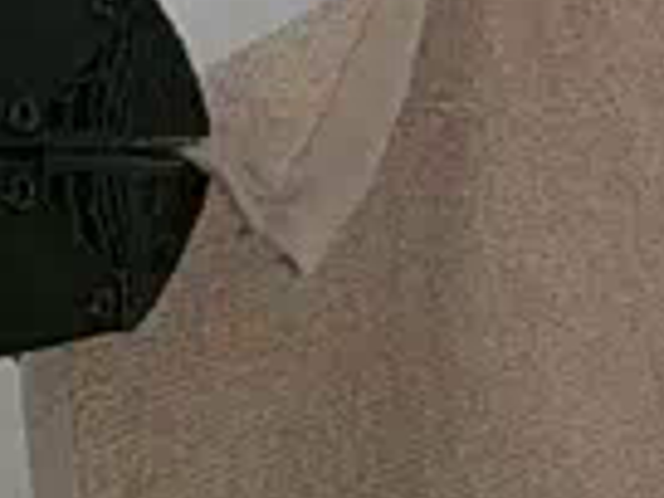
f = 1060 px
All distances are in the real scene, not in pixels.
The Euclidean distance from point <637, 231> to point <529, 397> measures 5 centimeters.
From the lens, point <529, 397> is about 26 centimeters away.
The distance between the camera and point <519, 119> comes out to 28 centimeters.
The distance from the camera to point <451, 46> is 28 centimeters.
The depth of point <231, 285> is 26 centimeters.
